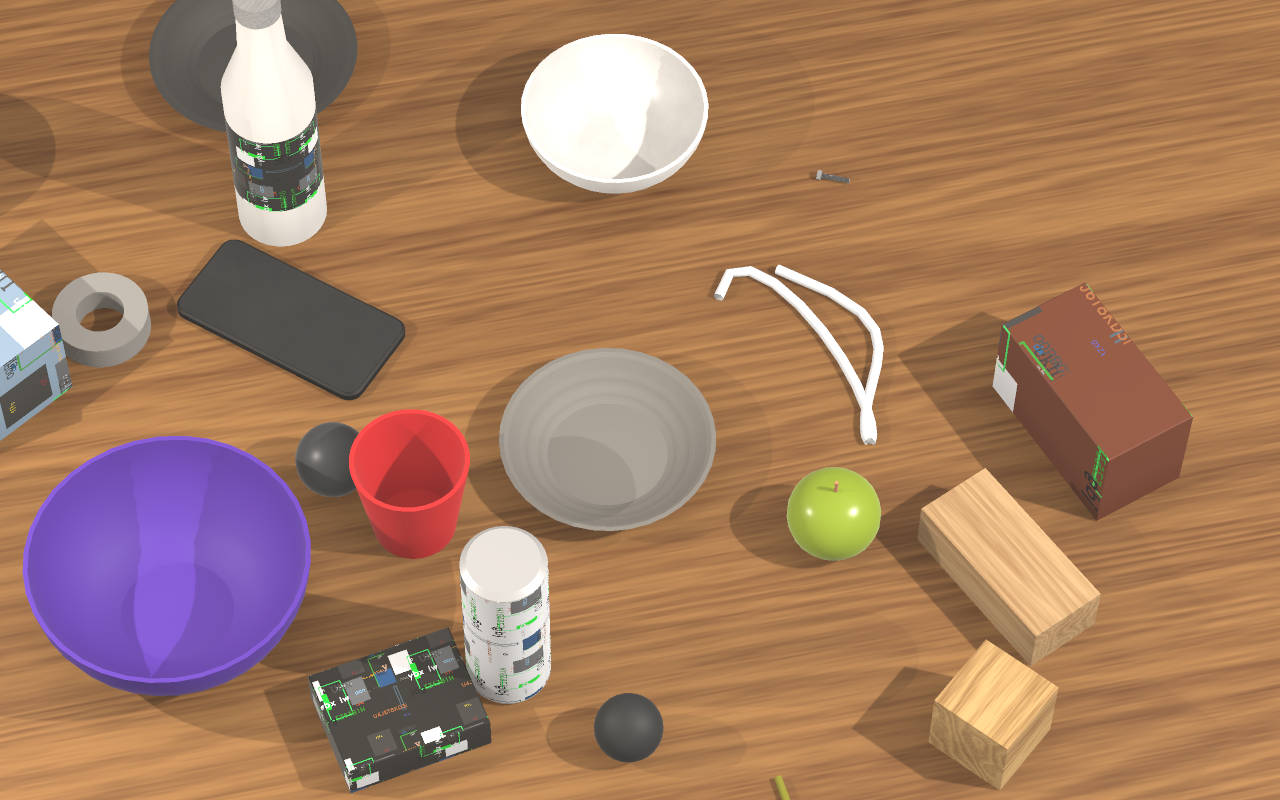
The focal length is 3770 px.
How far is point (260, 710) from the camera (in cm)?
235.0
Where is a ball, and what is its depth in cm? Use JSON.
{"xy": [326, 459], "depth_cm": 239.8}
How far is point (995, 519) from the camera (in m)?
2.38
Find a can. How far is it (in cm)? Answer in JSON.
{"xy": [506, 614], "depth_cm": 225.5}
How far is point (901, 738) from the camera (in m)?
2.34
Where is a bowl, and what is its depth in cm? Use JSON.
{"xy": [167, 564], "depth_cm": 240.2}
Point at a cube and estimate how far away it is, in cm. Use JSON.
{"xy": [992, 714], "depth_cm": 228.9}
